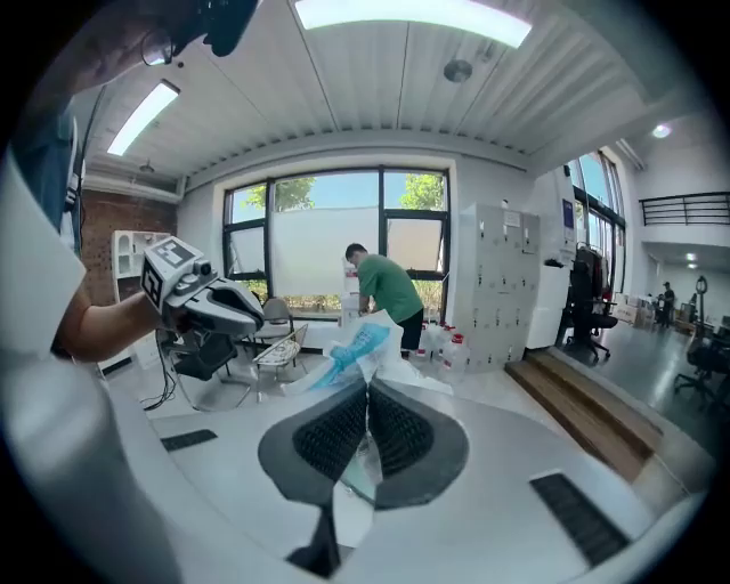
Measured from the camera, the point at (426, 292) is 2.59 metres away.
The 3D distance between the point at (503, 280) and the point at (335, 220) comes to 2.38 metres.
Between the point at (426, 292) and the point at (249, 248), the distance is 3.09 metres.
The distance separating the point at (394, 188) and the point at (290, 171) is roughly 1.65 metres.
